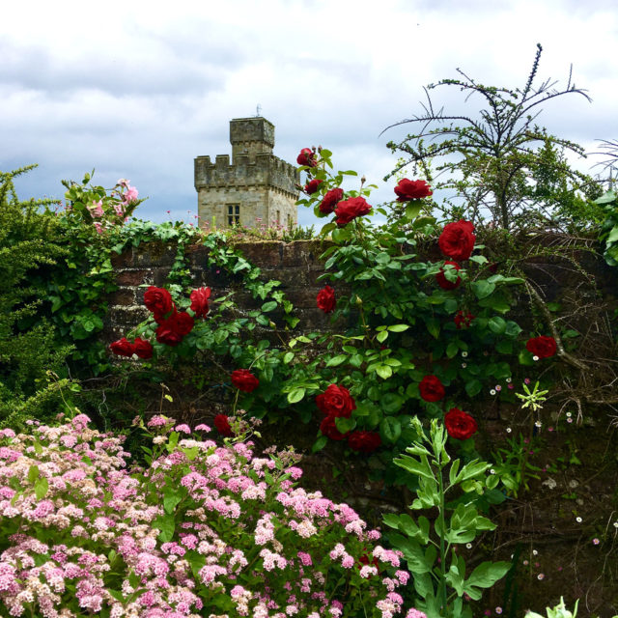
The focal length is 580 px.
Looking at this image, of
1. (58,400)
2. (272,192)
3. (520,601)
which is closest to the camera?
(520,601)

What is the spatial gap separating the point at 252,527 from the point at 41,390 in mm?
2037

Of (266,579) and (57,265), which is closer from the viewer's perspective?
(266,579)

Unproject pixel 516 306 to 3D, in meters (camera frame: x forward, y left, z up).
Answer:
(3.30, -1.18, 0.01)

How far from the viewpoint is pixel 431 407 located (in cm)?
321

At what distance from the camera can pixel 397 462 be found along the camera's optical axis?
7.23ft

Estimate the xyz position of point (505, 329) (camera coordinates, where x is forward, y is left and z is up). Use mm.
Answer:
(3109, -1052, -111)

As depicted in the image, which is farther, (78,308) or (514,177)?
(78,308)

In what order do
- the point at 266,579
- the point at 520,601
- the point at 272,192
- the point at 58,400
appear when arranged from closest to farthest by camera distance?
the point at 266,579
the point at 520,601
the point at 58,400
the point at 272,192

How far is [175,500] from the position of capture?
2119 millimetres

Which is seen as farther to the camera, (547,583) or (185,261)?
(185,261)

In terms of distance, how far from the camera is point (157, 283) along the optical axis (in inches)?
160

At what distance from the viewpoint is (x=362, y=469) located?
135 inches

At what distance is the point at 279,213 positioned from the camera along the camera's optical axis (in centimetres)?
2798

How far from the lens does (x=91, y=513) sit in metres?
2.06

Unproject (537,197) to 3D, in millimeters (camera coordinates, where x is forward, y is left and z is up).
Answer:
(3373, -1326, 648)

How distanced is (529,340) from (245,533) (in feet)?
5.86

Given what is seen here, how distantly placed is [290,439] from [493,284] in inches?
60.7

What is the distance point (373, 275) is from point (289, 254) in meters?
0.76

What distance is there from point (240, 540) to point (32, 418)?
72.8 inches

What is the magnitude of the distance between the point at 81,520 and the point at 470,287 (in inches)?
85.6

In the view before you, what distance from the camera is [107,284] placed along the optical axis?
13.6ft

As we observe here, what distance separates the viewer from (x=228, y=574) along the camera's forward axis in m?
2.05
